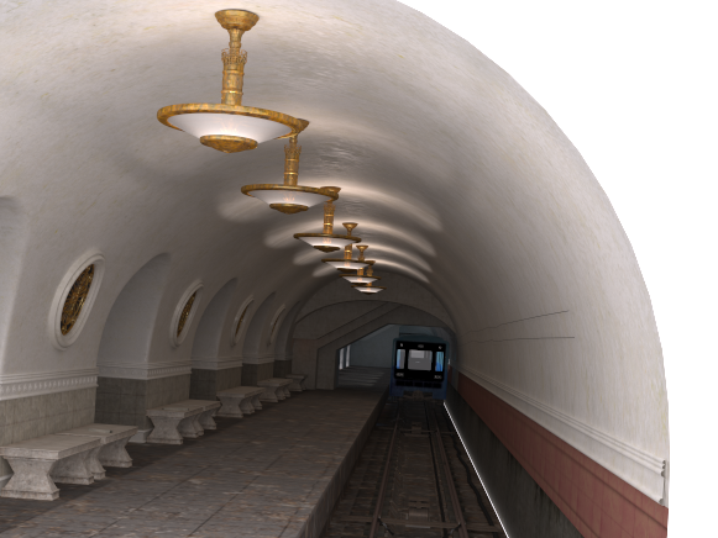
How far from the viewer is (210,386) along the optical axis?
22.8m

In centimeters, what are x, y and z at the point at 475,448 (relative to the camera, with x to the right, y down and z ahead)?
(277, 429, 2599)

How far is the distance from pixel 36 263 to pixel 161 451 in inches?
217

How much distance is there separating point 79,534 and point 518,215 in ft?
15.5

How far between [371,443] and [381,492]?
11.1 m

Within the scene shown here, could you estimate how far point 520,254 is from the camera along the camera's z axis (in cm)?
1114

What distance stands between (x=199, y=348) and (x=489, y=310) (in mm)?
7267

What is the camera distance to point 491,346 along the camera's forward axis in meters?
20.2

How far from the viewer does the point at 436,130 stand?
9481 millimetres

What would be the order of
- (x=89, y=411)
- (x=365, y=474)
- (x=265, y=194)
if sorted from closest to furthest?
(x=265, y=194)
(x=89, y=411)
(x=365, y=474)

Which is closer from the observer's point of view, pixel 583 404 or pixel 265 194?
pixel 583 404

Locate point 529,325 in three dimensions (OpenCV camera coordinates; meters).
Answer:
(2.01, 0.67, 12.95)

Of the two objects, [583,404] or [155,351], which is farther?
[155,351]

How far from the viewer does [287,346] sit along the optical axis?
3518 centimetres

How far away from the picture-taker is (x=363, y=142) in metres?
12.0

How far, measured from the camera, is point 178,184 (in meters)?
13.0

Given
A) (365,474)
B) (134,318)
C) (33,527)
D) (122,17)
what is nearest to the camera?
(122,17)

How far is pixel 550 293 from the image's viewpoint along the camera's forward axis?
33.8ft

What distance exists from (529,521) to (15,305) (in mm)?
6925

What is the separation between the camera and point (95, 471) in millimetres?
12502

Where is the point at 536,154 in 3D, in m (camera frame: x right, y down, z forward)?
(1.19, -0.76, 7.40)

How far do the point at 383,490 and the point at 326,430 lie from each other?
2.00 meters

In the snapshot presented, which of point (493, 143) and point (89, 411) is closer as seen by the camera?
point (493, 143)
